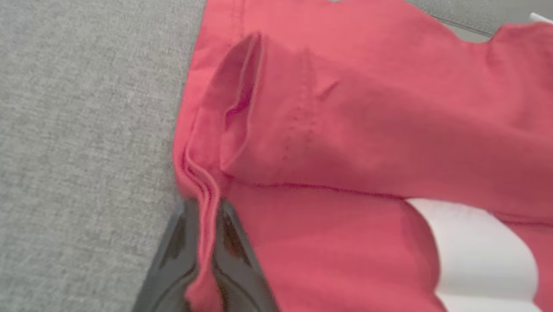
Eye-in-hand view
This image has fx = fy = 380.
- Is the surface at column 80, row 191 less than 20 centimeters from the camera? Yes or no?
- yes
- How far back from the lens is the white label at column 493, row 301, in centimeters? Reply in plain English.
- The distance from the camera to the white label at column 493, row 301 is 11 centimeters.
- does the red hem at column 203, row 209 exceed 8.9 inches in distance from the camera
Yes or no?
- no
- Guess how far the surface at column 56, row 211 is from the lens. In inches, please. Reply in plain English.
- The surface at column 56, row 211 lies at roughly 3 inches from the camera.
